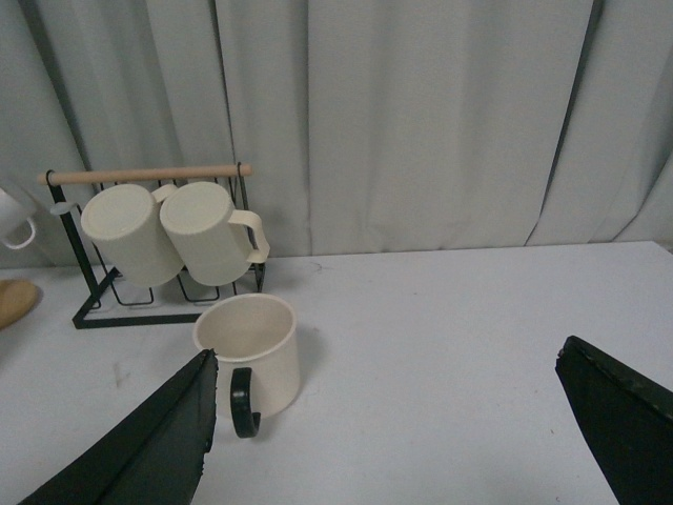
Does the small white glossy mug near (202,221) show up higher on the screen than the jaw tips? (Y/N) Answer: Y.
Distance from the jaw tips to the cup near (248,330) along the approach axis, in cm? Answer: 26.5cm.
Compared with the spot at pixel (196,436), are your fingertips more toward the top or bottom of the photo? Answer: Top.
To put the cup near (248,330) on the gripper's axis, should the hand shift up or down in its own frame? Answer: Down.
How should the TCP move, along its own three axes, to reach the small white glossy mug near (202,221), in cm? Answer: Left 14.5cm, down 11.1cm, forward 30.9cm.
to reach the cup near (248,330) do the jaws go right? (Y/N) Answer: N.
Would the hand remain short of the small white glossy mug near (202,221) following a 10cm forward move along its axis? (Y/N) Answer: Y.
